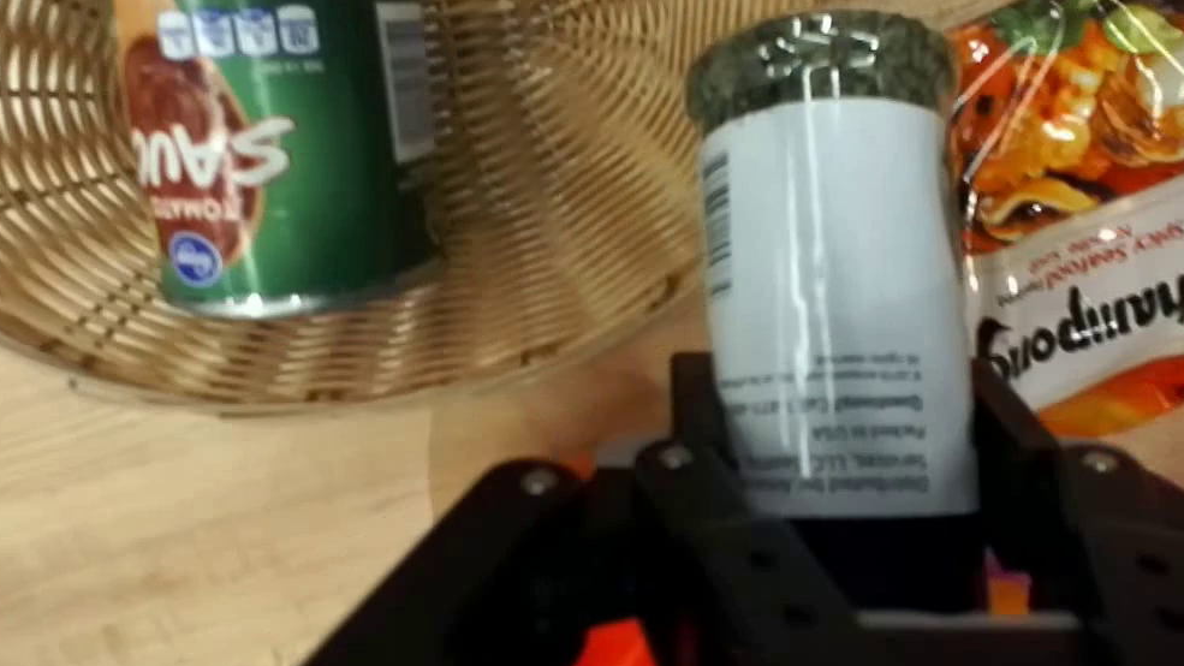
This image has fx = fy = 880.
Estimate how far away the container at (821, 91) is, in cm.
14.3
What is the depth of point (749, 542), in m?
0.098
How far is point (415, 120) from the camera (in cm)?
19.6
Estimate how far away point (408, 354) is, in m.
0.228
